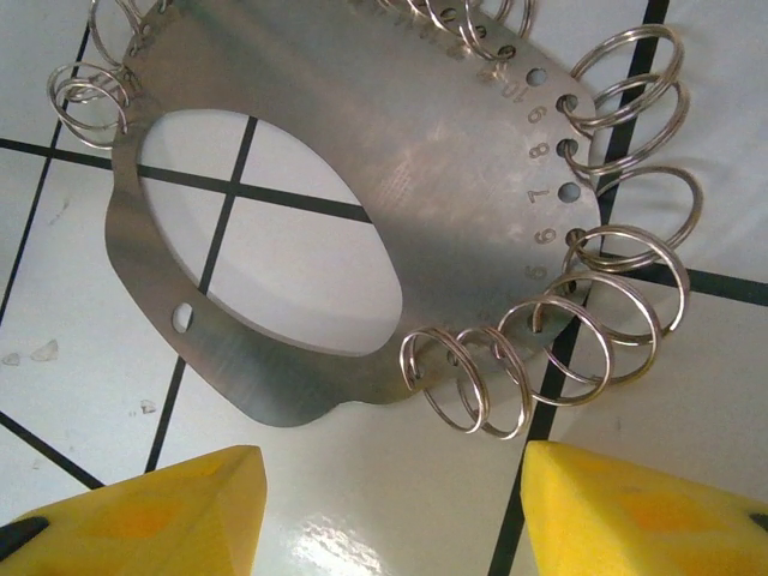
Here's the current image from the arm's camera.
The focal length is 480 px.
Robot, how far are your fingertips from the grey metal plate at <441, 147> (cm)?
7.3 cm from the fingertips.

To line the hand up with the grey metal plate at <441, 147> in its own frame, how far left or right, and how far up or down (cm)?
Move 1.1 cm right and 5.3 cm up.

